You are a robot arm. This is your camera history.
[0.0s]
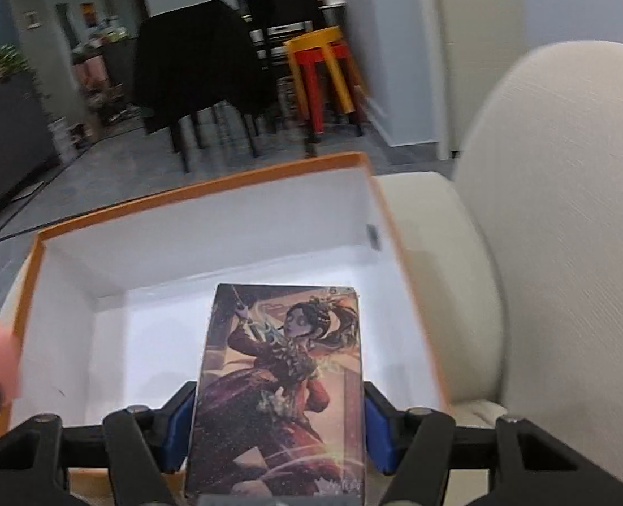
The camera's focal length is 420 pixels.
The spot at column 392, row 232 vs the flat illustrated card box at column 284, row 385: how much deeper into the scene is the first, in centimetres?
16.6 cm.
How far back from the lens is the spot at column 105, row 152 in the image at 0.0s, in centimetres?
301.5 cm.
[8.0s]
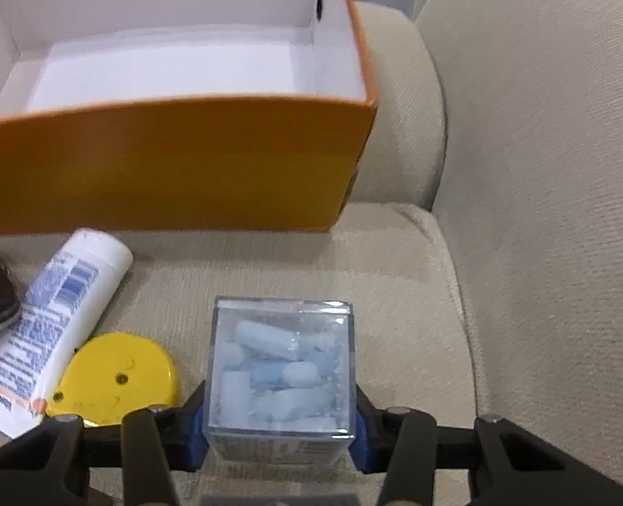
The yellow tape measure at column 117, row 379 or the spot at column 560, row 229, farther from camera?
The spot at column 560, row 229.
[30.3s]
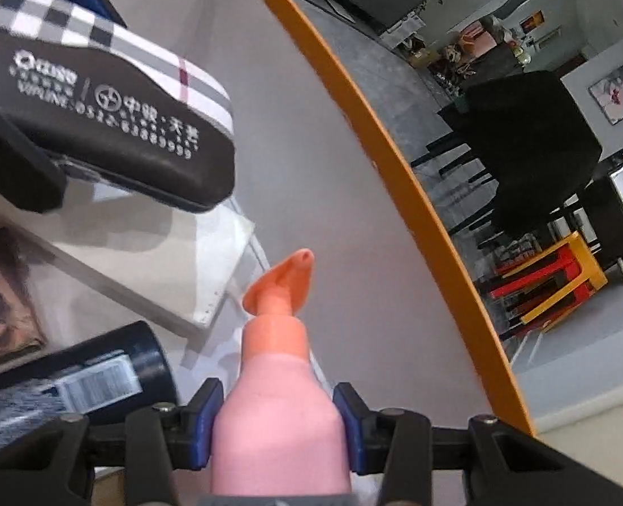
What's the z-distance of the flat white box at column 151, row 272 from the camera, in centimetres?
18.1 cm.
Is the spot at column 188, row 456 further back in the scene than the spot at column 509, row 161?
No.
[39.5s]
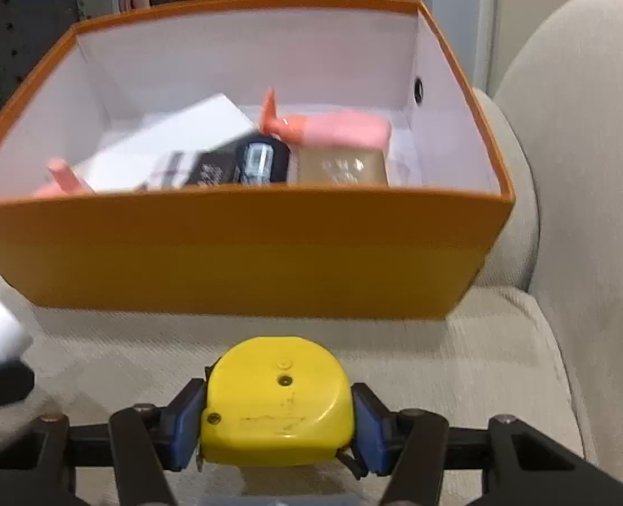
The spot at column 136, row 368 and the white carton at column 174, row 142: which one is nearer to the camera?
The spot at column 136, row 368.
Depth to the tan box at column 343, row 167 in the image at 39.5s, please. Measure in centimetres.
26.5 cm.
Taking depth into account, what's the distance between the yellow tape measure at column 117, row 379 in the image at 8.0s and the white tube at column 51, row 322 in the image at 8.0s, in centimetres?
4.2 cm.
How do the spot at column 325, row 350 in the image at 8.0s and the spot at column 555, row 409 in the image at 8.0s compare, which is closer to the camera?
The spot at column 325, row 350 in the image at 8.0s.
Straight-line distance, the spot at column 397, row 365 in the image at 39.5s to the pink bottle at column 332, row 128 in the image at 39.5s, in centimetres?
16.9 cm.
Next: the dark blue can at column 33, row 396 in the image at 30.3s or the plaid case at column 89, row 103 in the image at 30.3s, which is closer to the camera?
The plaid case.
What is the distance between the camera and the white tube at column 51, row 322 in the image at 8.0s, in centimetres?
15.5 cm.
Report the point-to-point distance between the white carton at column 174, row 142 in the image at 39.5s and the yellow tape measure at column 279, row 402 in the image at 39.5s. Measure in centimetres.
24.9 cm.
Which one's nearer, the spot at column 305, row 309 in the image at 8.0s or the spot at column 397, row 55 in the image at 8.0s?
The spot at column 305, row 309 in the image at 8.0s.
